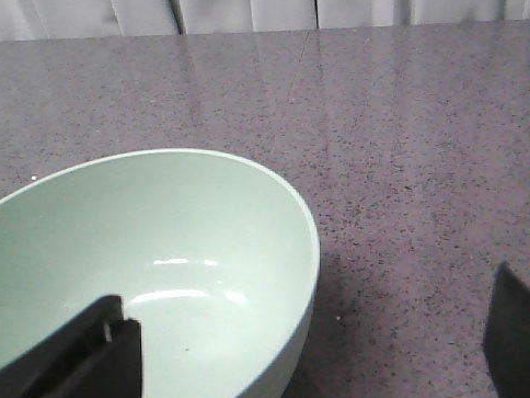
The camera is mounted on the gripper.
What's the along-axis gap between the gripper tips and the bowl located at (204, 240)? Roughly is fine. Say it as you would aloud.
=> two hundred fourteen millimetres
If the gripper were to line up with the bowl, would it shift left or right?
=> left
